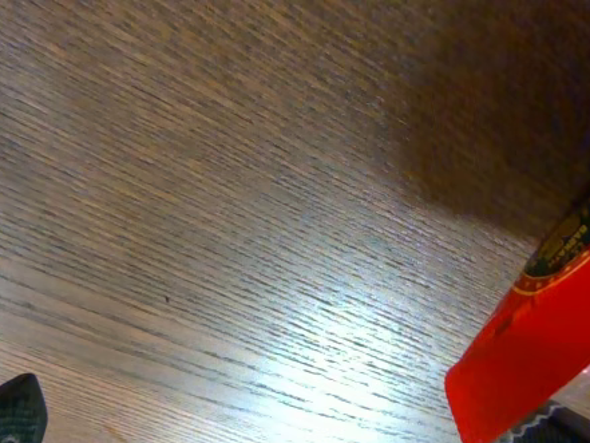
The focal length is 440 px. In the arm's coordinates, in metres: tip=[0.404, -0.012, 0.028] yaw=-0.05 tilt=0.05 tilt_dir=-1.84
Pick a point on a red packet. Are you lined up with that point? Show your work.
Red packet: pixel (581, 321)
Going straight down, the gripper lands at: (259, 293)
Error right in the picture ≈ 0.056 m
Error up in the picture ≈ 0.029 m, after correcting for the viewing angle (in raw pixels, the point is below the landing spot)
Picture right, in the arm's axes = (cos(yaw), sin(yaw)) = (cos(-0.05), sin(-0.05)) = (0.999, -0.050)
Picture up, in the arm's axes = (-sin(yaw), cos(yaw)) = (0.050, 0.999)
Move = error right × picture right + error up × picture up = 0.056 × (0.999, -0.050) + 0.029 × (0.050, 0.999) = (0.057, 0.026) m
New position = tip + move = (0.404, -0.012) + (0.057, 0.026) = (0.461, 0.014) m
Length of the move = √(0.057² + 0.026²) = 0.063 m
Lined up (within 0.02 m)? 0.063 ≥ 0.02, so no
